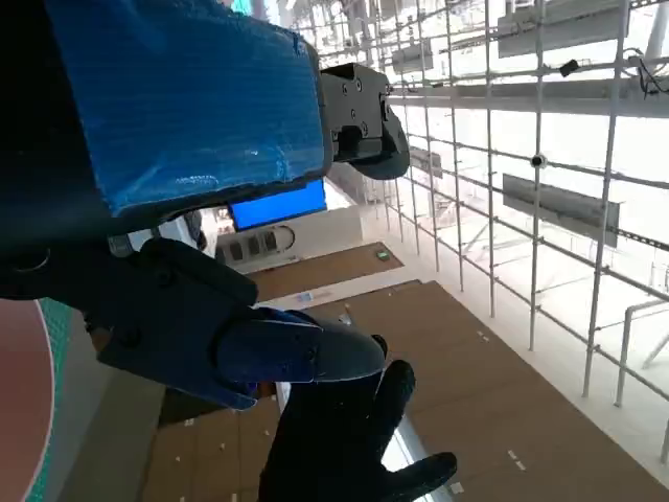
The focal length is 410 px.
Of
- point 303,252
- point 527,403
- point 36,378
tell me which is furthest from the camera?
point 303,252

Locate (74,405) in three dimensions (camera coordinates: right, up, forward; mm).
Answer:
(-1248, -732, 1960)

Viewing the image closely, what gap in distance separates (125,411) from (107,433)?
0.816ft

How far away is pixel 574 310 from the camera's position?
3046 millimetres

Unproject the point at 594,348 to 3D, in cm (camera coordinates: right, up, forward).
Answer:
(177.9, -64.8, 276.7)

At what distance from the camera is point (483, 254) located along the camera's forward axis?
3904 mm

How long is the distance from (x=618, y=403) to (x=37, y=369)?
9.800 feet

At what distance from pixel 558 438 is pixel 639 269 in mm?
1236

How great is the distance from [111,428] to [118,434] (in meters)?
0.069

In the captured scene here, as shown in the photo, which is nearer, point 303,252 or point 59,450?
point 59,450

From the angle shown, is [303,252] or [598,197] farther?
[303,252]

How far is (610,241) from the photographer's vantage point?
8.839ft

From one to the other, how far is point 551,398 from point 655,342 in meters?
0.787

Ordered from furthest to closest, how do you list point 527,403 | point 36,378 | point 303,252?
point 303,252 > point 527,403 > point 36,378

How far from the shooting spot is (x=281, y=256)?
471.1 centimetres

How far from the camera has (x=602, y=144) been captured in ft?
8.318

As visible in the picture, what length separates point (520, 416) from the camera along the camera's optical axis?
2.345 m

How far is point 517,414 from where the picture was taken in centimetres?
235.4

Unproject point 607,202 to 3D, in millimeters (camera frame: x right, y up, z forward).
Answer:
(1770, 330, 2617)

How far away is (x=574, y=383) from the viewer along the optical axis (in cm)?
264.2

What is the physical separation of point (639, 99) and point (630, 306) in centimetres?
130.7

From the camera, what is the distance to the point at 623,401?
246.0 centimetres

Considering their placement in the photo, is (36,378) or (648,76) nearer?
(36,378)
